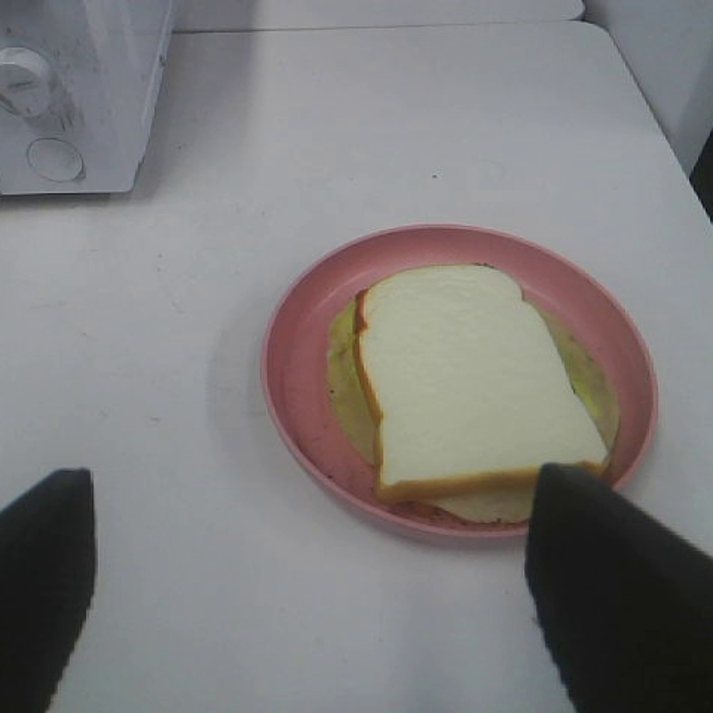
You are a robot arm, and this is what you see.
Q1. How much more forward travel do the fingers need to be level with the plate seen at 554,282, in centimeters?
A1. 32.7 centimeters from the fingertips.

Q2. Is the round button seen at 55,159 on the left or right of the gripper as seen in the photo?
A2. Left, I think.

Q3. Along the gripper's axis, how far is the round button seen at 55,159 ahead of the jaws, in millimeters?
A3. Looks like 409 millimeters.

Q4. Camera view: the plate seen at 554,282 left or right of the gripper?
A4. Right, that's it.

